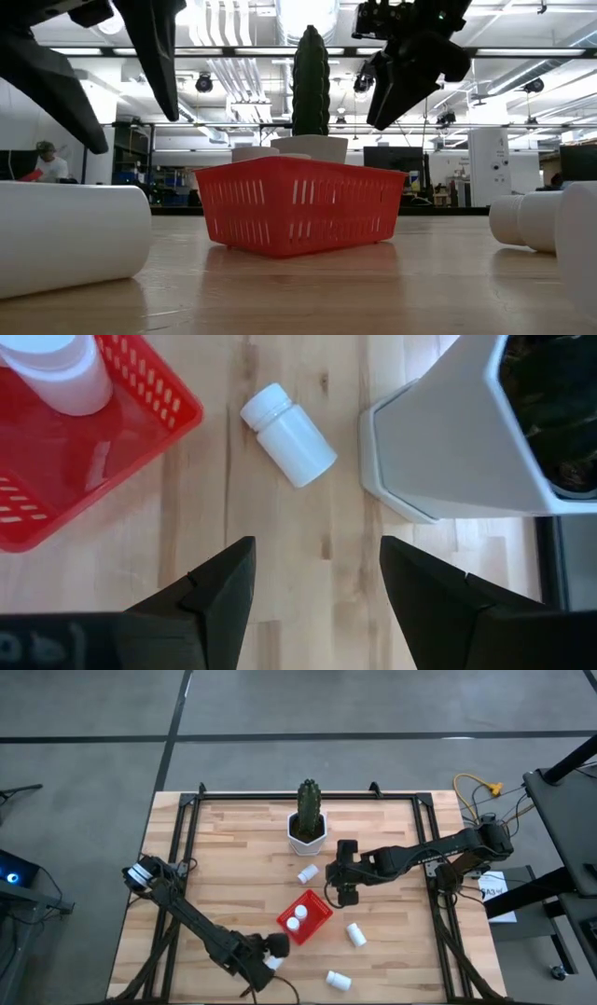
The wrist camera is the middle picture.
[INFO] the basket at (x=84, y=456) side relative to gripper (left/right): left
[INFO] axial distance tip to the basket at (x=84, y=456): 3.7 in
